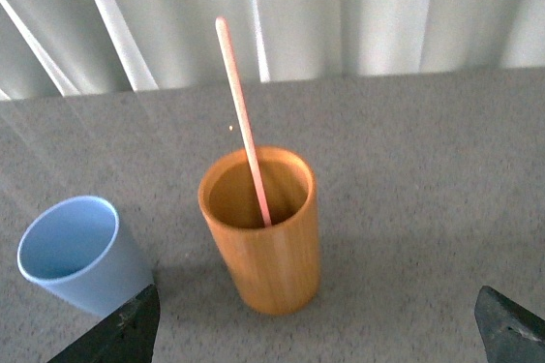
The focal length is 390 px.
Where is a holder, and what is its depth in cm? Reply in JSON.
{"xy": [263, 233], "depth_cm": 23.7}
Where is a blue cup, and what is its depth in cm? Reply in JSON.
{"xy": [79, 254], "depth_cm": 33.7}
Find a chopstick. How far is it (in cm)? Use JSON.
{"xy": [243, 121], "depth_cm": 26.4}
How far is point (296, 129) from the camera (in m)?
0.487
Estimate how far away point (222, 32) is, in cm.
24.6
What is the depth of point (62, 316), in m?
0.367
